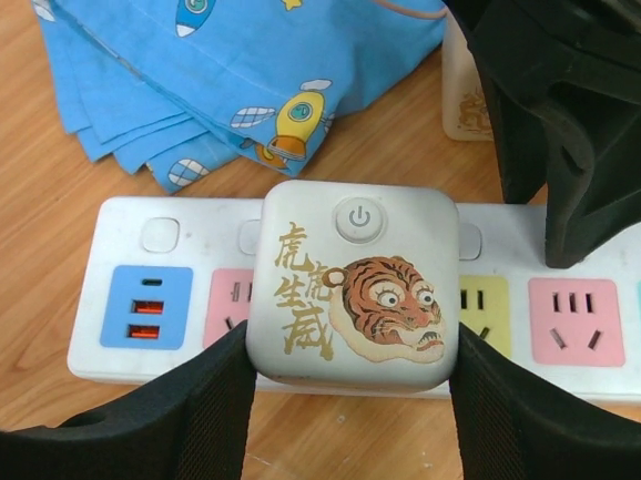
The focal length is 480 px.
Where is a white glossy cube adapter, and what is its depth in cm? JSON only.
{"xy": [355, 307], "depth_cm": 12.5}
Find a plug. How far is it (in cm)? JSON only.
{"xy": [149, 288], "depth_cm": 19.3}
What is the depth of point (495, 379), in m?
0.10
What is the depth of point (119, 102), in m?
0.24
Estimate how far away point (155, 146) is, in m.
0.24
